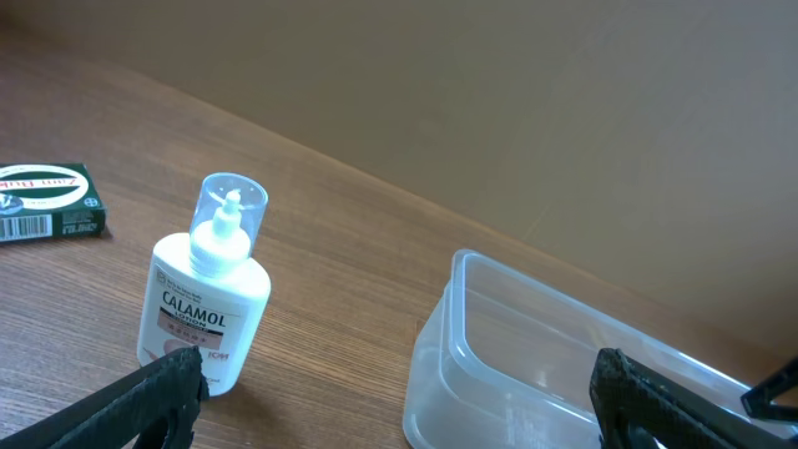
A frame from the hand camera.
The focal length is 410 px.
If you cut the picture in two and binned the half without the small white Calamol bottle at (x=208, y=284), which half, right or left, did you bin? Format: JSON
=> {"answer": "right"}
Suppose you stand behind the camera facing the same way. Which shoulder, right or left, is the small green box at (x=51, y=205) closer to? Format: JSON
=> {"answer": "left"}
